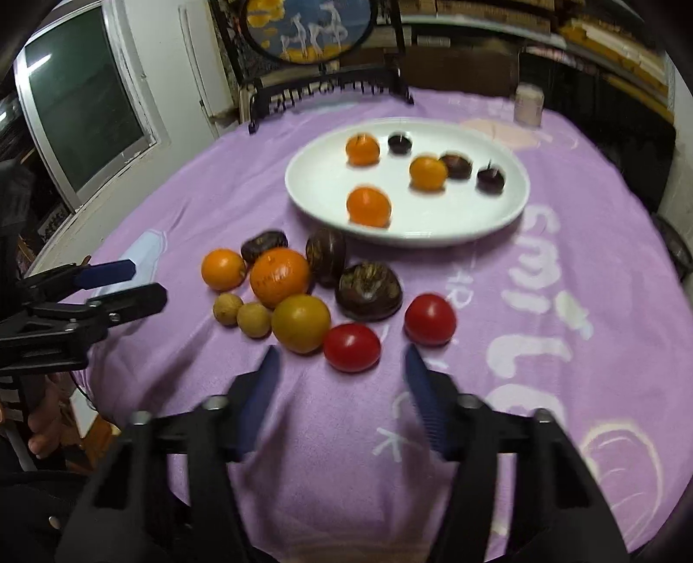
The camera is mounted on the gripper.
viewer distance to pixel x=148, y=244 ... 28.6 centimetres
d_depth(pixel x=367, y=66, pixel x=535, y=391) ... 36.6 centimetres
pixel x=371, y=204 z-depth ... 20.6 centimetres
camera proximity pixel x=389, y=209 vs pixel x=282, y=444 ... pixel x=282, y=444
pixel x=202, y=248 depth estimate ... 25.6 centimetres
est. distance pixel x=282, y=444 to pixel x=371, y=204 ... 18.2 centimetres
